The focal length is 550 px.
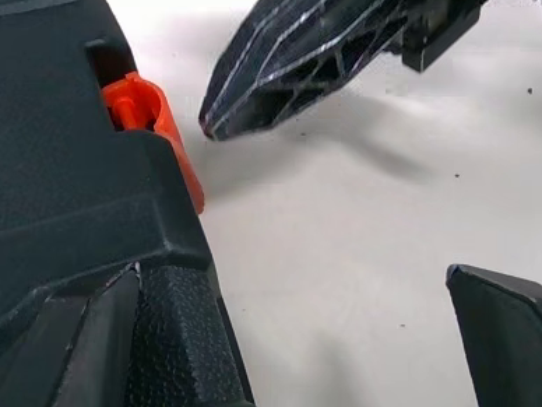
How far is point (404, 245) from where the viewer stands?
0.179 meters

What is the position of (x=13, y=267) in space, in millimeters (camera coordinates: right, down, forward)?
(-49, 12, 102)

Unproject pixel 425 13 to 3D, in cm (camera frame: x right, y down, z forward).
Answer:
(4.3, -5.3, 15.9)

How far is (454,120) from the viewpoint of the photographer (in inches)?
8.65

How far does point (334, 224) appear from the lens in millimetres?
183

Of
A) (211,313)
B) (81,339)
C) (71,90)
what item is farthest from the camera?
(71,90)

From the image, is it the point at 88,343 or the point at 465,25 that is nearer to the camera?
the point at 88,343

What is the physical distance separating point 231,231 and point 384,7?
0.260 feet

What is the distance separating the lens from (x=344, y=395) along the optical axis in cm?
14.5

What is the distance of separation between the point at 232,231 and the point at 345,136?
0.063 metres

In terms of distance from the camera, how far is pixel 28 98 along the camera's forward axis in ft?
0.425

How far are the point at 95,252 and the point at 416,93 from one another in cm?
16.4

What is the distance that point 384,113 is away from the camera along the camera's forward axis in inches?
8.67

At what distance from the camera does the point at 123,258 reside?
0.339 feet

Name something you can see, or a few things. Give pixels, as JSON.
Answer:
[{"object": "latch", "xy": [145, 119]}]

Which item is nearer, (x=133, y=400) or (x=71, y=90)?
(x=133, y=400)

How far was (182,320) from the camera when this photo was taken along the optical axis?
9.5 centimetres

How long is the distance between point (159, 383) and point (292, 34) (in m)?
0.090
